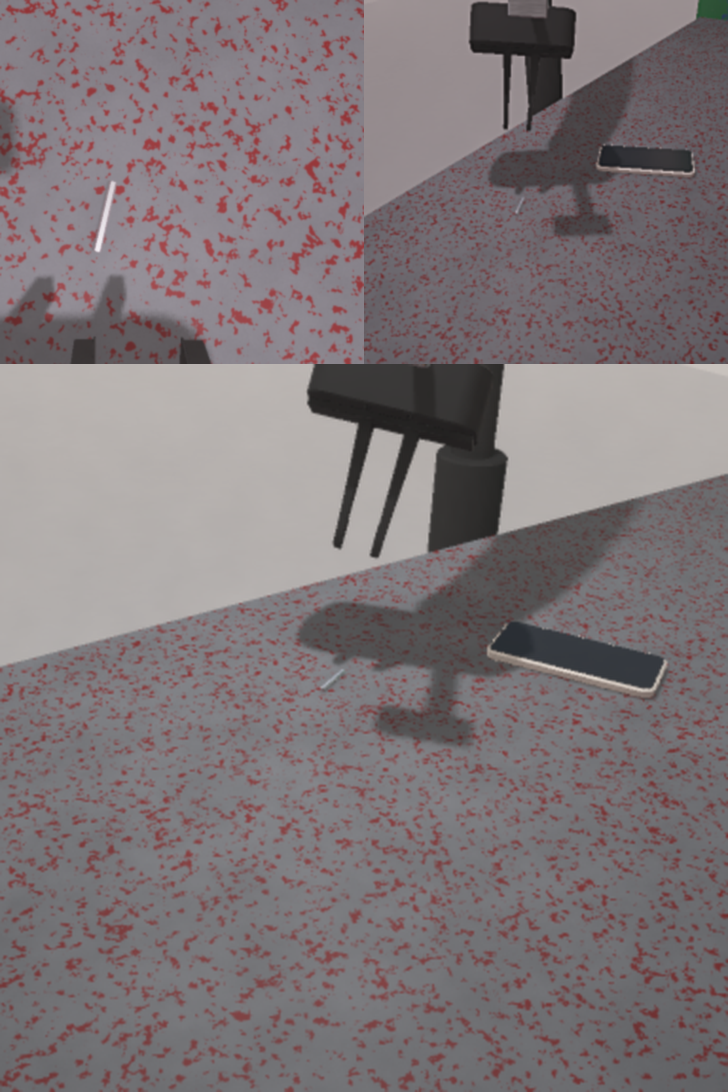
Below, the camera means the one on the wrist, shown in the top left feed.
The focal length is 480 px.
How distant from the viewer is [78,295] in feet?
0.743

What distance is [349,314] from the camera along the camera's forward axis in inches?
10.25

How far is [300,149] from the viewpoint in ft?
0.898

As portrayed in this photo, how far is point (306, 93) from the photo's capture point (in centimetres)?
28.2

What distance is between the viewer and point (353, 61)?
29.4 cm

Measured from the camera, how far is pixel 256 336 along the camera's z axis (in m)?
0.245

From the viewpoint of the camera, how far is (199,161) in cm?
25.7

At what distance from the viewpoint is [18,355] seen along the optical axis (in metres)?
0.213

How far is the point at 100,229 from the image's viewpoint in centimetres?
23.2
